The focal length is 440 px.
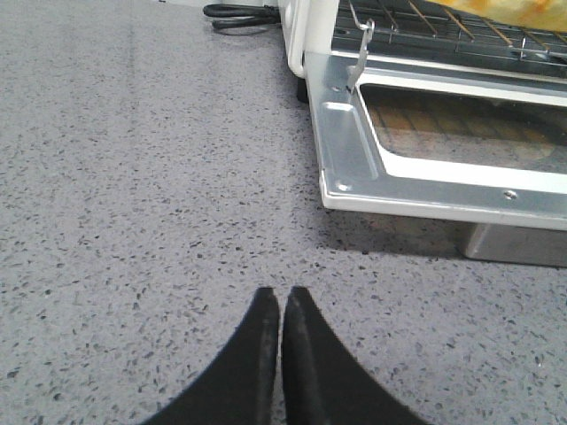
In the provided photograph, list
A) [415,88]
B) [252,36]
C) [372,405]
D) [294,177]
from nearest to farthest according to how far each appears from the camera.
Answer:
1. [372,405]
2. [294,177]
3. [415,88]
4. [252,36]

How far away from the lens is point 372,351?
160 millimetres

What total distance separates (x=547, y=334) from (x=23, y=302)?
0.658ft

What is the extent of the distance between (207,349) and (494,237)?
0.13 metres

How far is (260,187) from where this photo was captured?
0.24m

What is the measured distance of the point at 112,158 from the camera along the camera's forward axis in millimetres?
244

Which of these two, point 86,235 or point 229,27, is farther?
point 229,27

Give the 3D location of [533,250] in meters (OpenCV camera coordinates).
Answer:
(0.114, 0.025, 0.202)

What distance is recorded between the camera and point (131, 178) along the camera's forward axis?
230 millimetres

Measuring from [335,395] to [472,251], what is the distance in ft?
0.52

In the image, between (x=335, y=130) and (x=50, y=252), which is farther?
(x=335, y=130)

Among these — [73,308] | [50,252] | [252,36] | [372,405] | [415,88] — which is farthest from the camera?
[252,36]

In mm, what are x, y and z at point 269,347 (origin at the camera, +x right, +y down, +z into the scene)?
(-3, 29, 82)

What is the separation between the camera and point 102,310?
0.531ft

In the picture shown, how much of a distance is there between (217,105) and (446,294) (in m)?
0.20

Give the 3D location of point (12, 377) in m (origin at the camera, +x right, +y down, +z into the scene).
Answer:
(-0.085, 0.057, 0.138)

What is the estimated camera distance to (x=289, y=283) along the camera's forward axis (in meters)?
0.18

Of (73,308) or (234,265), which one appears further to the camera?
(234,265)

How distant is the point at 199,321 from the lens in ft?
0.53

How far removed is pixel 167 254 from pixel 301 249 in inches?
2.32

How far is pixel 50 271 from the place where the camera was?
17.4 centimetres

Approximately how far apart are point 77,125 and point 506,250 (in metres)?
0.25

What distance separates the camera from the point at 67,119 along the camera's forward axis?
27.5 centimetres
